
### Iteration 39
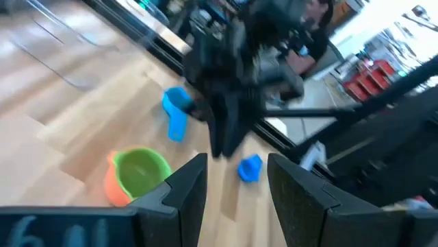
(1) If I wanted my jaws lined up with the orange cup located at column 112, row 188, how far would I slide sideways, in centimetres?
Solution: 15.2 cm left

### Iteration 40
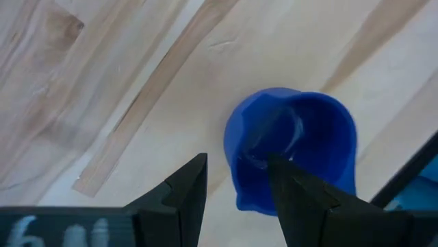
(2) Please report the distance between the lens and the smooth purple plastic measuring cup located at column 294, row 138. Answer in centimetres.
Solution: 16.2 cm

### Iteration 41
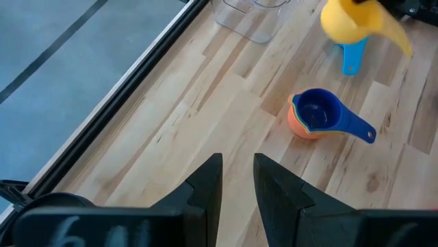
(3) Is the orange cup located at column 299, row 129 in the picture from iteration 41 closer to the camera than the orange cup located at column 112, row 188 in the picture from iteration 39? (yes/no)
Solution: No
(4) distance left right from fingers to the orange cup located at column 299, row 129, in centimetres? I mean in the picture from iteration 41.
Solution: 12.6 cm right
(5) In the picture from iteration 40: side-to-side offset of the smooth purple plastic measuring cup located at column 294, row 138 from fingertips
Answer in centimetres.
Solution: 4.4 cm right
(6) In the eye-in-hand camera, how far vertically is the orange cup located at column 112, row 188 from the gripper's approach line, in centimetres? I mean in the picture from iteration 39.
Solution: 11.9 cm down
